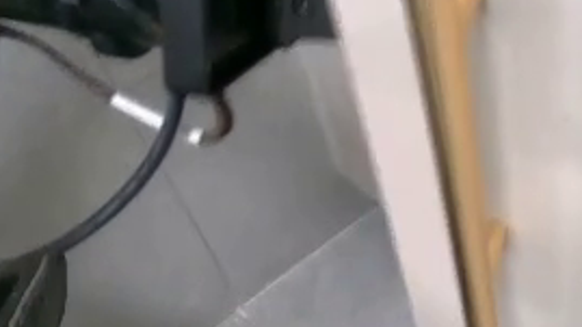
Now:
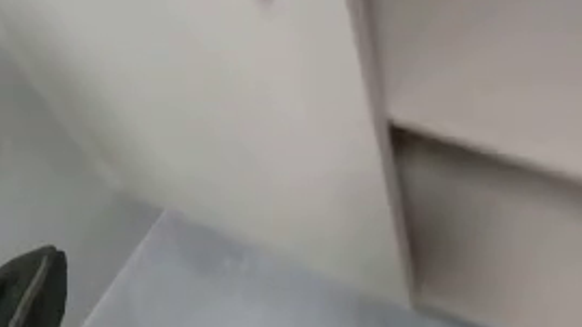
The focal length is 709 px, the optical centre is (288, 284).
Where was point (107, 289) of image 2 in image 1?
[298, 262]
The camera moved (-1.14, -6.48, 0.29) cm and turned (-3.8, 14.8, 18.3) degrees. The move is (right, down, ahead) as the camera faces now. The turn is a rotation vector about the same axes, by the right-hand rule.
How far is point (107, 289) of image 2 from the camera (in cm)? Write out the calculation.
Same point in image 1: (298, 262)
Lens distortion: small
Without the rotation = (298, 262) rotated by (3.8, -14.8, -18.3) degrees = (99, 242)
Parallax in y = 242 - 289 = -47 px
Pixels from centre = 242 - 284 = -42 px
Depth = (focal length * move down - pixels from centre * move ahead) / parallax = (709 * (-6.48) - (-42) * 0.29) / (-47) = (-4594.32 - (-12.18)) / (-47) = -4582.14 / (-47) = 97.5 cm
